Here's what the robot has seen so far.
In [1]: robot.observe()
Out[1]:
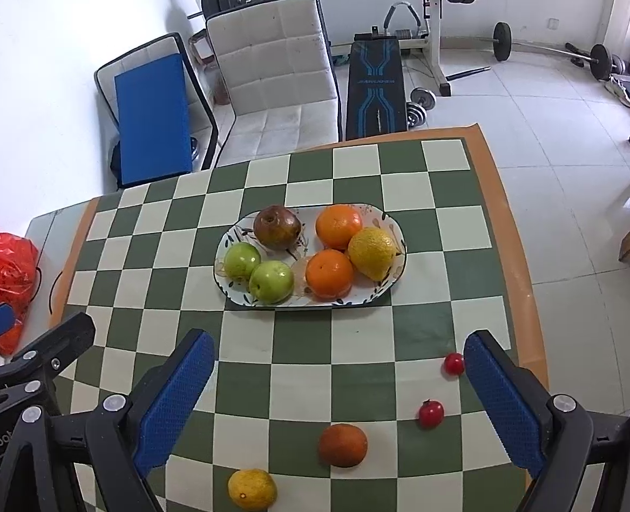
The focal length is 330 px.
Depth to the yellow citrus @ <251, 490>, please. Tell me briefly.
Estimated at 30.2 centimeters.
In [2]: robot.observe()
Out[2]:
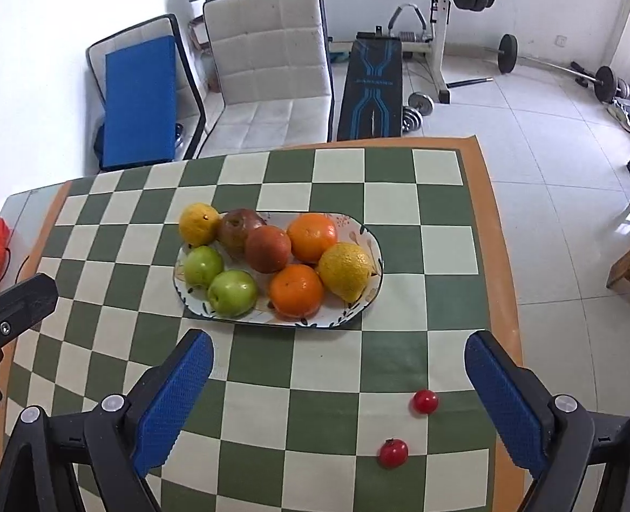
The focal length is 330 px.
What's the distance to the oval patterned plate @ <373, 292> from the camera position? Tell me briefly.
38.0 centimeters or so.
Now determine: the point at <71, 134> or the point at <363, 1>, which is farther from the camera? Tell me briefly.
Farther: the point at <363, 1>
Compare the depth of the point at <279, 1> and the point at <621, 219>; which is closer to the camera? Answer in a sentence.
That's the point at <279, 1>.
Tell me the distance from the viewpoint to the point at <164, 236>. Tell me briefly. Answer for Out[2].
Maybe 49.1 centimeters.
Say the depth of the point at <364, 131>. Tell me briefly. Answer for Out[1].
Roughly 143.7 centimeters.
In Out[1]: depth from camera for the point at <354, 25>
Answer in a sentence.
It's roughly 179.0 centimeters from the lens.
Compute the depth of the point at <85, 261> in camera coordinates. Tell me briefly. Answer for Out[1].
About 58.8 centimeters from the camera.
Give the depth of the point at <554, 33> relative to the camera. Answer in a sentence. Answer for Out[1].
That's 157.6 centimeters.
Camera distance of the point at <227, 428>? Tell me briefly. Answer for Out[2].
Somewhere near 34.9 centimeters.
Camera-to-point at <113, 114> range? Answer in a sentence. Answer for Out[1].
Its depth is about 108.8 centimeters.
